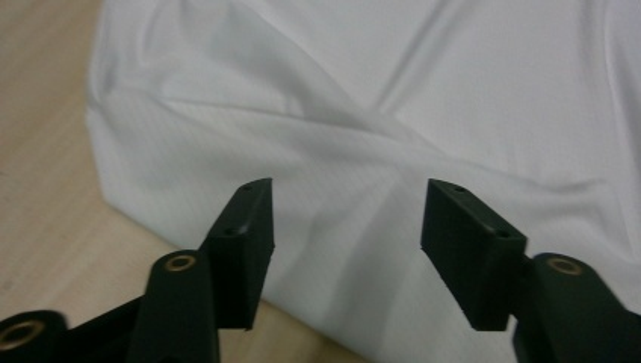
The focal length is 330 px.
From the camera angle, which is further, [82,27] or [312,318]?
[82,27]

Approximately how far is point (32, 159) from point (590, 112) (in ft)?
0.854

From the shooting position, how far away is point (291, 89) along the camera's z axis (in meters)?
0.159

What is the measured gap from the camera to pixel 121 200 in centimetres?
13.8

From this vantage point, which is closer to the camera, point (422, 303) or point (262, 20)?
point (422, 303)

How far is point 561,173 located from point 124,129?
200 mm

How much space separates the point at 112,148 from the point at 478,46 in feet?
0.613

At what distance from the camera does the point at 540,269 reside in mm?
65

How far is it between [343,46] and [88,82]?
0.416 feet

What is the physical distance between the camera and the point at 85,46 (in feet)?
0.539

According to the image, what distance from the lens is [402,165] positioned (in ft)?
0.484

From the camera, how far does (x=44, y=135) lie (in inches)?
5.79

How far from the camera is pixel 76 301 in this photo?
12.4 centimetres

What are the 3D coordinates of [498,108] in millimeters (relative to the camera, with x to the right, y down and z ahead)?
(86, -36, 159)

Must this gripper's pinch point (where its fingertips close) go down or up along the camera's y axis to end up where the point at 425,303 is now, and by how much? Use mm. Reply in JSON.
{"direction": "down", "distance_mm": 40}

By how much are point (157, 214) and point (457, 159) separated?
0.133 metres

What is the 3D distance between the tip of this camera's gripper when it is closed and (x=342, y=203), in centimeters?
2.8

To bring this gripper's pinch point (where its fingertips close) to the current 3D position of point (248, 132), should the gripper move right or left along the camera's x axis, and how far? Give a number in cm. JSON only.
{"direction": "left", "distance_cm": 4.3}

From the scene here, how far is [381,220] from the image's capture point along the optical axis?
0.139 m

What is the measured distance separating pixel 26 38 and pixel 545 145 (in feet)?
0.852

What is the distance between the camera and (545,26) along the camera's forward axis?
177 mm

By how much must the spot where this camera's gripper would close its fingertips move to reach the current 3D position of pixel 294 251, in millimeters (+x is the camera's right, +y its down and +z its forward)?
(-20, 21, 20)

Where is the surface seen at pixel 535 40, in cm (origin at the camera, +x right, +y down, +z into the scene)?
(11.5, -7.6, 17.4)

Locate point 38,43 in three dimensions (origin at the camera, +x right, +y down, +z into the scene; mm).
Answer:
(-142, -70, 164)
